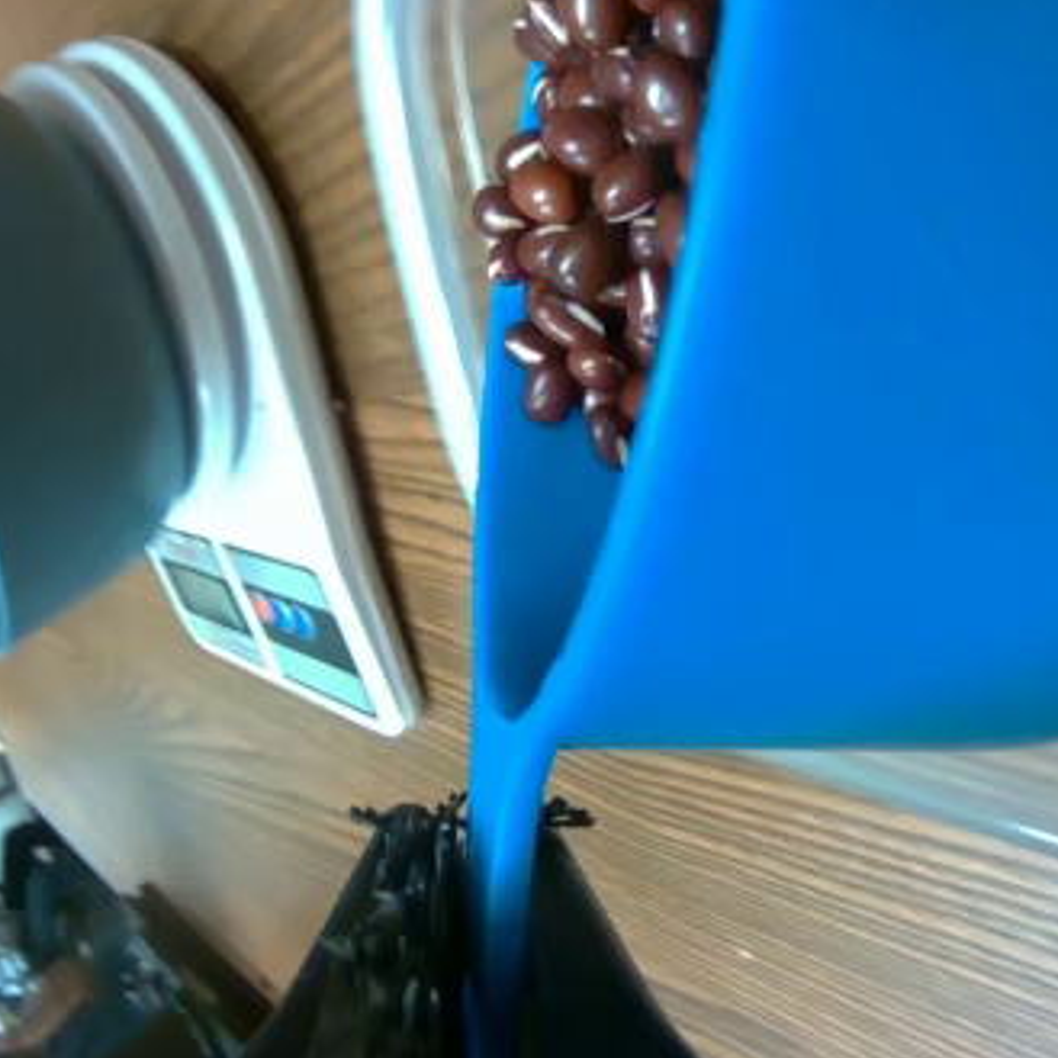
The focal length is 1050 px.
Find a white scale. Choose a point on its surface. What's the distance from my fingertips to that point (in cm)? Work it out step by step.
Where the fingertips would meet: at (493, 864), depth ≈ 9.5 cm
White scale: at (265, 561), depth ≈ 33.2 cm
Ahead = object depth − fingertip depth = 33.2 − 9.5 = 23.7 cm
Right of the fingertips ≈ -7.3 cm
Down from the fingertips ≈ -0.9 cm
Total distance = √(ahead² + right² + down²) = √(23.7² + (-7.3)² + (-0.9)²) = 24.8 cm
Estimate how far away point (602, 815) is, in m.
0.277
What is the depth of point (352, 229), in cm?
27.1
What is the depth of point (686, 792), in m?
0.247
